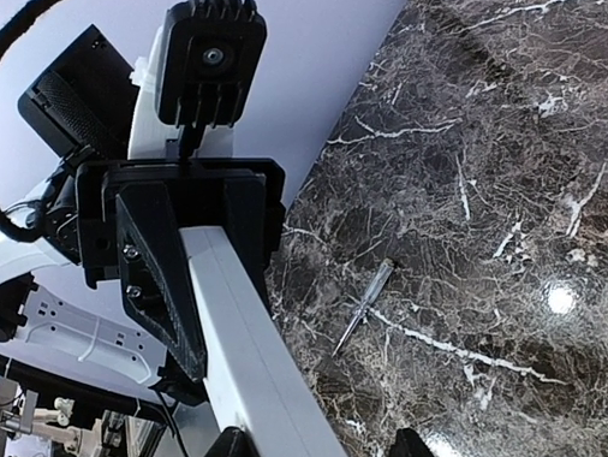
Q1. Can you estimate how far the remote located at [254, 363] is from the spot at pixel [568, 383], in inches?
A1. 9.9 inches

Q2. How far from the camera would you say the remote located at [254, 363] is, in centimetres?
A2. 10.4 centimetres

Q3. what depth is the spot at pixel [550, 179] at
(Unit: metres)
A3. 0.315 metres

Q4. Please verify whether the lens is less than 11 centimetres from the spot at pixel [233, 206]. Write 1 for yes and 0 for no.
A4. 0

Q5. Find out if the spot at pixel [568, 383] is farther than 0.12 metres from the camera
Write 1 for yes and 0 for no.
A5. 1

